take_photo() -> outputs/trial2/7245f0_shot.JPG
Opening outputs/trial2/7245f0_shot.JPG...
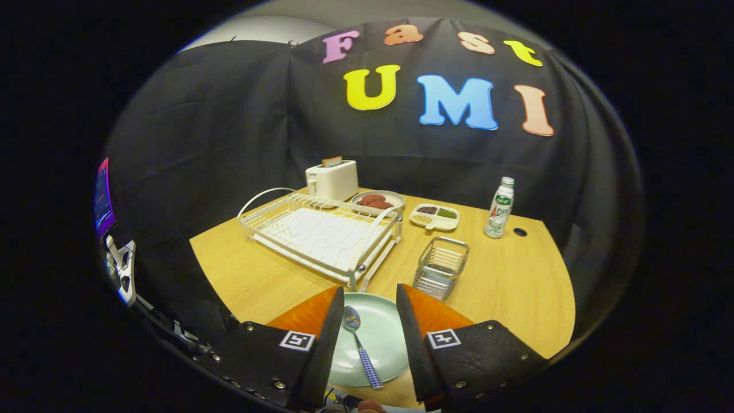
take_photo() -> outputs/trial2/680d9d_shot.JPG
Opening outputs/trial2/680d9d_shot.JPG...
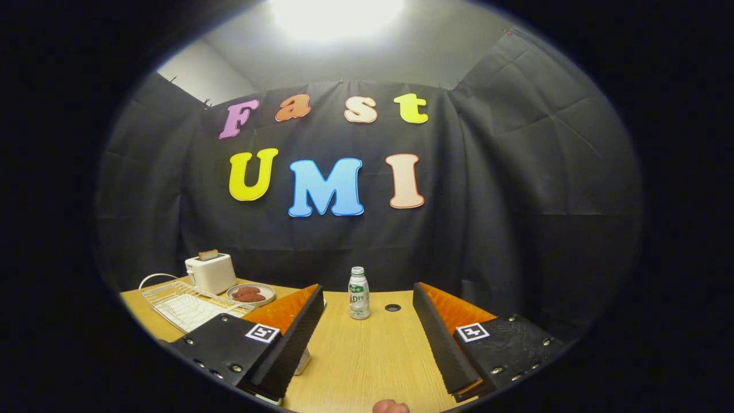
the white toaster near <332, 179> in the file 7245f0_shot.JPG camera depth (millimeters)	638
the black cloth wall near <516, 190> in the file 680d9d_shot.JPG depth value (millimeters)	554
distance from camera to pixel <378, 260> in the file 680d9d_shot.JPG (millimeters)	807
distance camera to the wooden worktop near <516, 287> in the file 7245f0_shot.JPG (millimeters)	273
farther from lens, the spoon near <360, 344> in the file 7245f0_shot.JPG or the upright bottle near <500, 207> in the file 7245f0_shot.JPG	upright bottle
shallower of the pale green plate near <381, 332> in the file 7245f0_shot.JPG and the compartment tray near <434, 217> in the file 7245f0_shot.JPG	pale green plate
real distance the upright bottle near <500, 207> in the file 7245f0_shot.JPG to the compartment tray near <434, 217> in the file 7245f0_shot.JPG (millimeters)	212
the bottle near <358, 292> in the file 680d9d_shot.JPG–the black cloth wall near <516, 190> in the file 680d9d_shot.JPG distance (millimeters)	686
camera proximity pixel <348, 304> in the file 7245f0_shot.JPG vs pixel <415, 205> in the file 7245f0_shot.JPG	pixel <348, 304> in the file 7245f0_shot.JPG
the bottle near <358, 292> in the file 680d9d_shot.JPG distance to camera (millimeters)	463
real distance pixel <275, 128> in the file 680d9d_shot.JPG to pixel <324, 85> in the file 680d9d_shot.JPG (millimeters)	424
